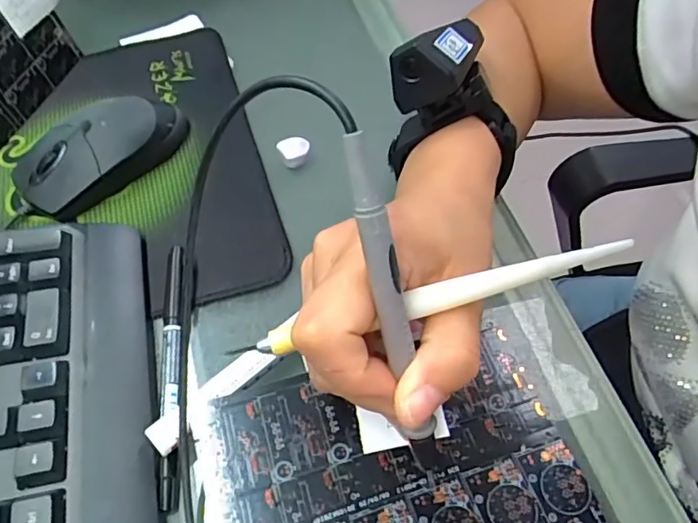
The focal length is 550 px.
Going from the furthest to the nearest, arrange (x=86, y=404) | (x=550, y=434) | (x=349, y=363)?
(x=86, y=404) → (x=550, y=434) → (x=349, y=363)

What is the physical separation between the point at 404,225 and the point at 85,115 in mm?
246

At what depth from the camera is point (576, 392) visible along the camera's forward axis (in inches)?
11.52

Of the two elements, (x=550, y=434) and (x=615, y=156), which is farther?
(x=615, y=156)

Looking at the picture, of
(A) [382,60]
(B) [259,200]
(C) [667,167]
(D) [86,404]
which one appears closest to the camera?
(D) [86,404]

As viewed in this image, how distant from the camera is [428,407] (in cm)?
18.1

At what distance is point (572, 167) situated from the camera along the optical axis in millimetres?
599

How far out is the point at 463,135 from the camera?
0.28m

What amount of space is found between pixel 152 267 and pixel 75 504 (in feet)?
0.44

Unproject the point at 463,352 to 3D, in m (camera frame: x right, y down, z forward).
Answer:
(0.039, 0.031, 0.184)

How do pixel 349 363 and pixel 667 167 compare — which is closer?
pixel 349 363

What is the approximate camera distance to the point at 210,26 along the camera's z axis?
1.503 ft

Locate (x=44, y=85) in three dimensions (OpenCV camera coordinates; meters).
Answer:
(-0.225, -0.130, 0.403)

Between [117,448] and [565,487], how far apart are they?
196 mm

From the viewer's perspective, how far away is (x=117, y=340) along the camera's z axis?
0.28 meters

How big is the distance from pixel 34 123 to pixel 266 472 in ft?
1.03

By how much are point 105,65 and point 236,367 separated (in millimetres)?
292

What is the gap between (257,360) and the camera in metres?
0.27

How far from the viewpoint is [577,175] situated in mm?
603

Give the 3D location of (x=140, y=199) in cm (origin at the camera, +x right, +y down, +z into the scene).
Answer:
(-13.4, -4.0, 35.2)

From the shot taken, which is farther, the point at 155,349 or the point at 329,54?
the point at 329,54

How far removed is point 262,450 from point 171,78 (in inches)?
12.06

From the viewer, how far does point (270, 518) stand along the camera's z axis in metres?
0.22
